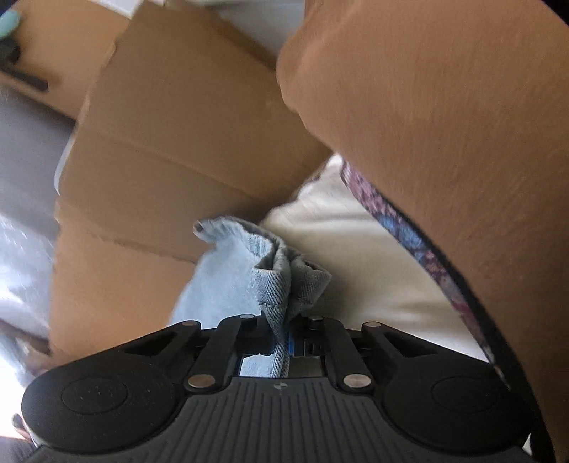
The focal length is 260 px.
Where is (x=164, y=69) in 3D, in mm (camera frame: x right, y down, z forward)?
(-88, -129, 154)

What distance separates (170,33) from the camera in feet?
0.45

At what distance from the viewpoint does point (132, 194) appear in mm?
225

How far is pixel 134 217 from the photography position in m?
0.25

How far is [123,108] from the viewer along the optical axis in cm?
16.2

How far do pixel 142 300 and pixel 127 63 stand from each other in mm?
344

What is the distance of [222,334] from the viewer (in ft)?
0.26

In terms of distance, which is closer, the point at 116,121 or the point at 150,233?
the point at 116,121

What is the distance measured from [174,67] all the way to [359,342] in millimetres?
208

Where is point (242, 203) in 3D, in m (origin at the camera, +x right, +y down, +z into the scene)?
(-0.040, -0.040, 0.274)

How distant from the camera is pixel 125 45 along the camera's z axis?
12.7 cm

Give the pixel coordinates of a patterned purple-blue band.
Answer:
[402,228]

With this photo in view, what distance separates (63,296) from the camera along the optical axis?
1.088 ft

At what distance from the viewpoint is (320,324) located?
0.10m

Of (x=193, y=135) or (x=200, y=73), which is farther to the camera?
(x=193, y=135)

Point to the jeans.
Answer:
[280, 270]

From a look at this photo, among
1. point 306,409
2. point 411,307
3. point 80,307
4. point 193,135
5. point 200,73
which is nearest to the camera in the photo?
point 306,409

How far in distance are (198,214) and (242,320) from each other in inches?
7.88

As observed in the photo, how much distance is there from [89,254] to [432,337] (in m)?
0.38
